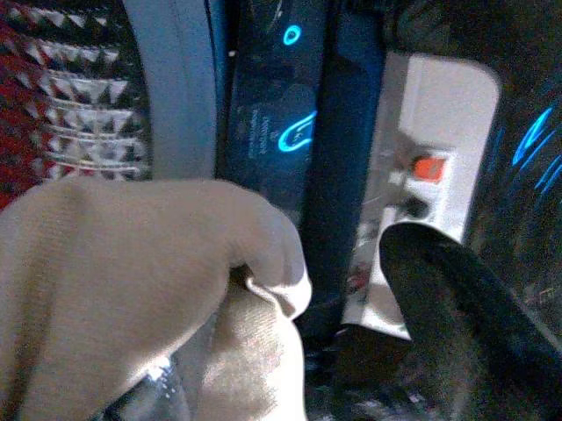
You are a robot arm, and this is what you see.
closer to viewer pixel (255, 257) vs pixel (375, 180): Pixel (255, 257).
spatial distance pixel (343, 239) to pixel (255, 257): 12in.
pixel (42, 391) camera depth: 2in.
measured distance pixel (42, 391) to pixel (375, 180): 13in.
